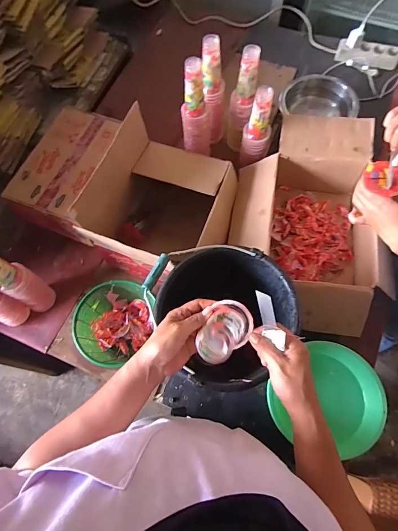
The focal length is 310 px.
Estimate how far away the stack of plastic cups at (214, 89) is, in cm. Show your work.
Edges: (209, 34), (219, 141)
Actual size ~ 30.2 cm
Apparent size = sqrt((219 - 209)**2 + (141 - 34)**2) = 107 px
Depth = focal length * actual size / apparent size = 310 * 30.2 / 107 = 87.5 cm
